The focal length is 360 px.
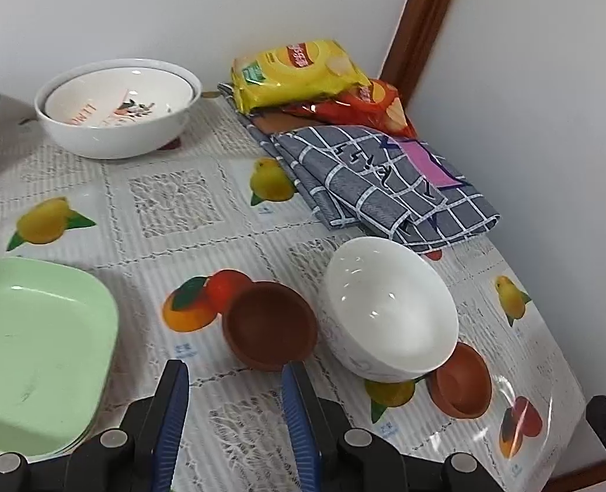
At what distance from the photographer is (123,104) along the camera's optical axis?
1.342 feet

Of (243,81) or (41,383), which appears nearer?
(41,383)

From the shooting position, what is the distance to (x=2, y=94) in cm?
32.3

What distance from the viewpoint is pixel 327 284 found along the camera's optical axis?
256 mm

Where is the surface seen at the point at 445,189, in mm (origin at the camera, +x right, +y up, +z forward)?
(198, 80, 465)

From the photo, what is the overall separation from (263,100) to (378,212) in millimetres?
236

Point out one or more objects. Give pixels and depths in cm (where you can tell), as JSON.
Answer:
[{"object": "folded checked cloth", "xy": [381, 184]}, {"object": "large white bowl", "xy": [118, 108], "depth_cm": 40.4}, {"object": "small brown bowl", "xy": [270, 333], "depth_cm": 26.4}]

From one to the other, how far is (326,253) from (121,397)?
0.753ft

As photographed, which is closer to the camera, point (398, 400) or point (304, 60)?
point (398, 400)

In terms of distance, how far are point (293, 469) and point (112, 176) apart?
321 millimetres

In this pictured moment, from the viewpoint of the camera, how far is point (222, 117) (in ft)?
1.538

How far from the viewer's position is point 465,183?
1.567 ft

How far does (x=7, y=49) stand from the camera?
0.289 meters

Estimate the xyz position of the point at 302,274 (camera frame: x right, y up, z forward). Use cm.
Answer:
(0.0, -2.6, 33.1)

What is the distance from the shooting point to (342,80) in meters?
0.454

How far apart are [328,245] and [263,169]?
4.68 inches

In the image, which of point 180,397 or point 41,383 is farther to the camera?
point 41,383

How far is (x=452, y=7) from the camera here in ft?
1.743
